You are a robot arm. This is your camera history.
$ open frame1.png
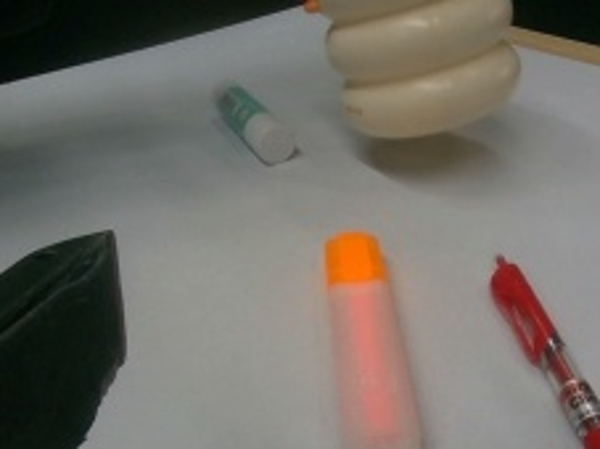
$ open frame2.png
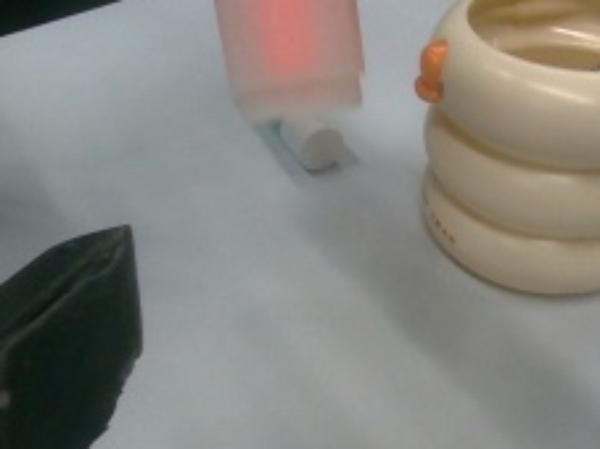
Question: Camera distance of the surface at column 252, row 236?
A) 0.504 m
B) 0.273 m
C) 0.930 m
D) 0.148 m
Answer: B)

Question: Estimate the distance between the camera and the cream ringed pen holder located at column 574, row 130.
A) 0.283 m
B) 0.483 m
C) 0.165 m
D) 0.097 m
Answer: C)

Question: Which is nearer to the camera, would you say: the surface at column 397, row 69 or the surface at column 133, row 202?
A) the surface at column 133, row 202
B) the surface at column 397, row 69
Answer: A)

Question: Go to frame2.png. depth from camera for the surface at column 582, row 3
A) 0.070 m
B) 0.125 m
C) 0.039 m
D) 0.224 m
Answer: D)

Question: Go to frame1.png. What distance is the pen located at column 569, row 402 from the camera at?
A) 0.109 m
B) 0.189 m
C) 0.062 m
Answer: B)

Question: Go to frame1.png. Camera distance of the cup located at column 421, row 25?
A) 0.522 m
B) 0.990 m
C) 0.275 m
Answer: C)

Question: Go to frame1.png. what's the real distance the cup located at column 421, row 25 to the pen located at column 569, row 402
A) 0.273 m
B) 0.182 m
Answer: B)

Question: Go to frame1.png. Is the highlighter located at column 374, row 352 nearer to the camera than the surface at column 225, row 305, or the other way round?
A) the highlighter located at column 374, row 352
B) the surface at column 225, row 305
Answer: A)

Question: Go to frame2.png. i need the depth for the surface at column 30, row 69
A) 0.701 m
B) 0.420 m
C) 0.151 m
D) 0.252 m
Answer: B)

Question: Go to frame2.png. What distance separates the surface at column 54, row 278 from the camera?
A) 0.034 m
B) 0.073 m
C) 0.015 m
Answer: B)

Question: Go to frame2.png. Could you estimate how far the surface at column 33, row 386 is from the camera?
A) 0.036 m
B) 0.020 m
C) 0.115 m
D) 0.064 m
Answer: D)

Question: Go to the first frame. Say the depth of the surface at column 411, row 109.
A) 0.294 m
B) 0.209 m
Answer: A)

